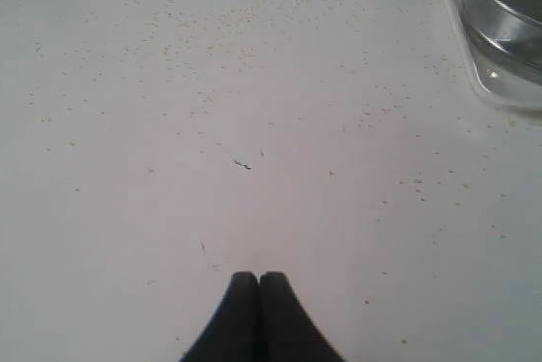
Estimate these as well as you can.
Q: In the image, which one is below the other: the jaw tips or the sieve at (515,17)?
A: the jaw tips
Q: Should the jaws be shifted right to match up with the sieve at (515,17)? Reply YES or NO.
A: YES
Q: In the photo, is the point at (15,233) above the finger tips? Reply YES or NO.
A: YES
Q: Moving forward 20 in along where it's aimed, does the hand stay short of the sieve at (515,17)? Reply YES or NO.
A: NO
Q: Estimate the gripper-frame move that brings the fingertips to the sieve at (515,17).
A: right: 7.1 in / up: 2.3 in / forward: 10.0 in
